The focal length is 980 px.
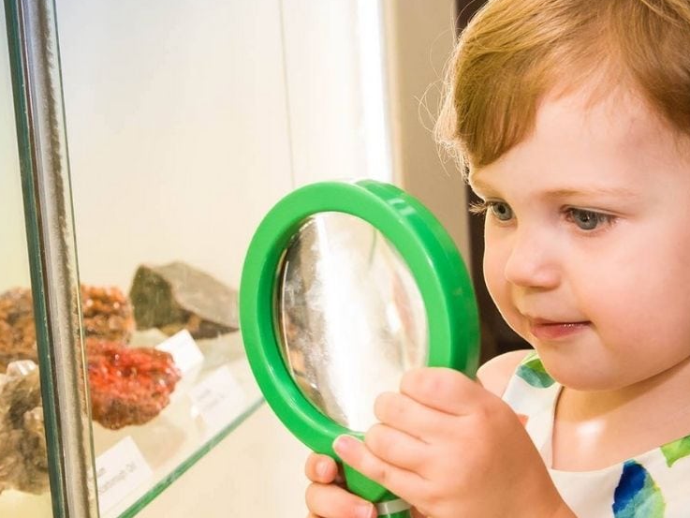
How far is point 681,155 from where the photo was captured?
0.52 metres

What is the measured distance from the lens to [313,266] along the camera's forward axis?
47 centimetres

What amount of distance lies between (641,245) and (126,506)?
0.41 m

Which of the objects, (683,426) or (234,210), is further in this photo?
(234,210)

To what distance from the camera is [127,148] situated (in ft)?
2.71

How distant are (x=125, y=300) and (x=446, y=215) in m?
0.29

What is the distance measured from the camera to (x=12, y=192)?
0.55 m

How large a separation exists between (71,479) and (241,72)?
50 cm

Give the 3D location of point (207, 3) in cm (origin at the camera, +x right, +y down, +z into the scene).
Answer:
(-13, -24, 92)

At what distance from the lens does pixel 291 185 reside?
980mm

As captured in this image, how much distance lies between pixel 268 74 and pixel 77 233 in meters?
0.42

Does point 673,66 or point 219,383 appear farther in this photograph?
point 219,383

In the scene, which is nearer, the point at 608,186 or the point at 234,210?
the point at 608,186

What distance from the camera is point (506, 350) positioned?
2.75 feet

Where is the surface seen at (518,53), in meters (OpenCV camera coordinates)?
(0.10, -0.11, 0.56)

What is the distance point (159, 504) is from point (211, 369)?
22 cm

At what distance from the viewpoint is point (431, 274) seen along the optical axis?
15.7 inches

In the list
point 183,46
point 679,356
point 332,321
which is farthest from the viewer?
point 183,46

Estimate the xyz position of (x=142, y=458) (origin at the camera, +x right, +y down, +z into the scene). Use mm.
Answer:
(-162, 160, 781)

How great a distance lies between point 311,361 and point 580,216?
16 cm

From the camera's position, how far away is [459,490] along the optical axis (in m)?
0.46

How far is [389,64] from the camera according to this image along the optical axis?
2.81ft

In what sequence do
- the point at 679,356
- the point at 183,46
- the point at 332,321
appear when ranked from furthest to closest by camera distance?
the point at 183,46 → the point at 679,356 → the point at 332,321
